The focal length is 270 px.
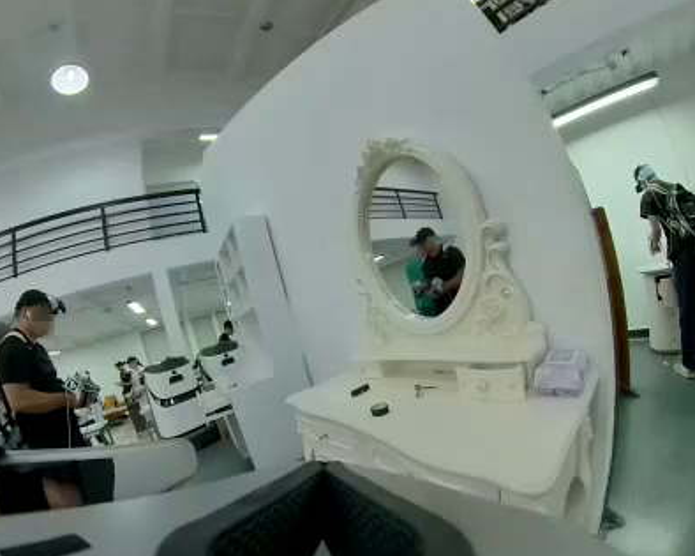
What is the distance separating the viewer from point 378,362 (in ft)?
3.190

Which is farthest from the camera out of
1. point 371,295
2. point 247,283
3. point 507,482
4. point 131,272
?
point 131,272

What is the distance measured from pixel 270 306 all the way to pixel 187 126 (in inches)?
154.27

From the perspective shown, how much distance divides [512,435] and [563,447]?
9.9cm

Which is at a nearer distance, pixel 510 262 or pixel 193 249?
pixel 510 262

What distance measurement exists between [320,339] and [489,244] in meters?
1.184

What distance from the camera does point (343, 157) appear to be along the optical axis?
1.174 metres

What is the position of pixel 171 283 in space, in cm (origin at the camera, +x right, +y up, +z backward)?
(-284.2, 0.8, -384.3)

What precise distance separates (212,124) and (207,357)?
12.143ft

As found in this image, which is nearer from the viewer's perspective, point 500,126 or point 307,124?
point 500,126

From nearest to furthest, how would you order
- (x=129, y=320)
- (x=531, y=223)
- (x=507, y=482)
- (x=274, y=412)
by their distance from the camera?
(x=507, y=482) → (x=531, y=223) → (x=274, y=412) → (x=129, y=320)

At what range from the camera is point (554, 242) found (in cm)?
58.3

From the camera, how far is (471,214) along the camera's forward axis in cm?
71.9

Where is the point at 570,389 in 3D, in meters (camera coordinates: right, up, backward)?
(0.462, -0.202, -0.427)

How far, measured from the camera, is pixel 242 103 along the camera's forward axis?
13.411ft

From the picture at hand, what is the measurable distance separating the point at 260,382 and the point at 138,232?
139.64 inches

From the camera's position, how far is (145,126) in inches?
137.11

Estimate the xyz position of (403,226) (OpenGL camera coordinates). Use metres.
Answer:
(0.201, 0.188, -0.974)

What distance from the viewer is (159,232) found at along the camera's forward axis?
370.5 cm

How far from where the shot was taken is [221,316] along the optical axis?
416.6 centimetres

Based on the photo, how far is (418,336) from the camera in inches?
37.19

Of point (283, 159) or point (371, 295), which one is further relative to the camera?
point (283, 159)

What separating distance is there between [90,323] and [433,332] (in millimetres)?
5693
